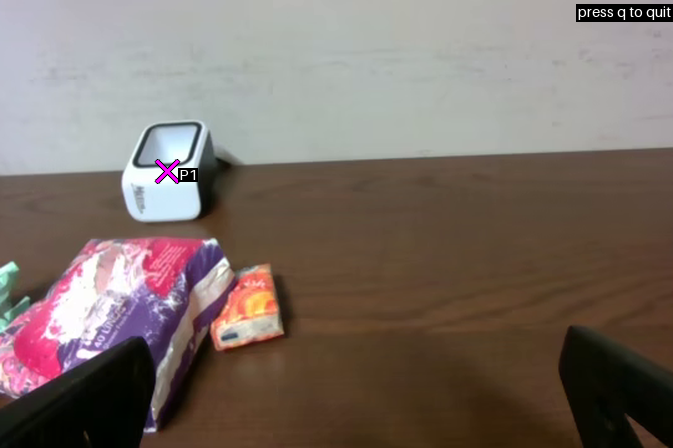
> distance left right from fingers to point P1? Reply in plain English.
Probably 20.7 cm to the left.
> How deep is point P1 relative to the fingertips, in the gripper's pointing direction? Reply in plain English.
36.4 cm in the pointing direction.
